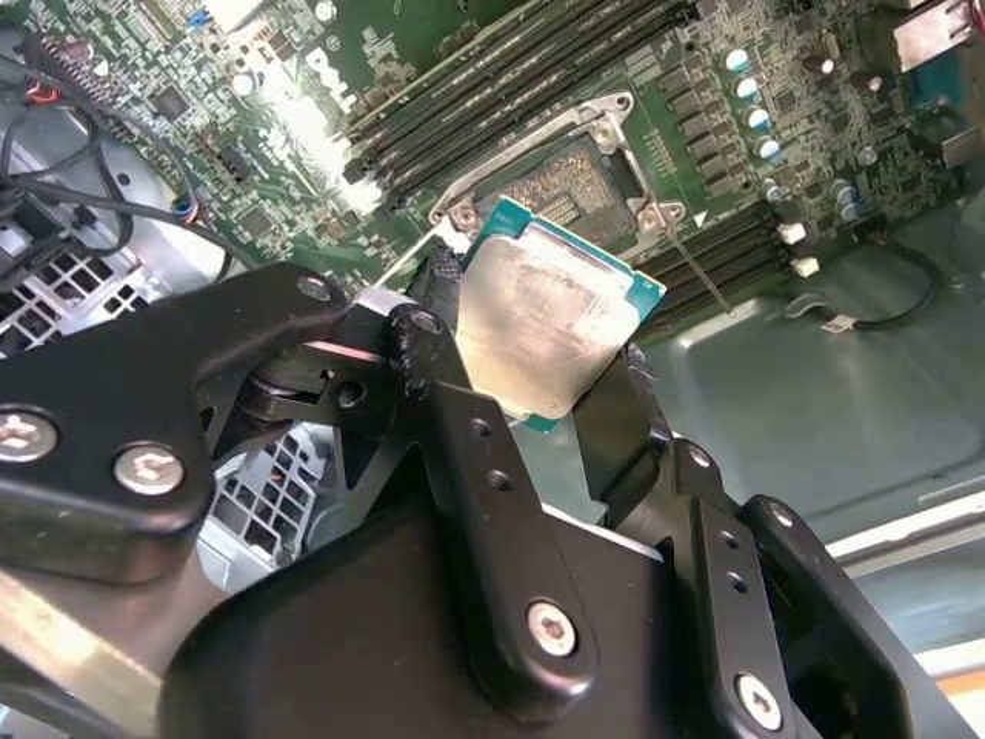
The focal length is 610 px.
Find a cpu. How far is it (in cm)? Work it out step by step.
Position in the image: (554, 330)
Endpoints: (460, 276), (610, 363)
Apparent size = sqrt((610 - 460)^2 + (363 - 276)^2) = 173 px
Actual size ≈ 4.2 cm
Distance = focal length * actual size / apparent size = 610 * 4.2 / 173 = 14.8 cm
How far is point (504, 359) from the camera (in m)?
0.149
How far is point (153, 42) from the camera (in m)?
0.243
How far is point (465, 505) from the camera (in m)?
0.072
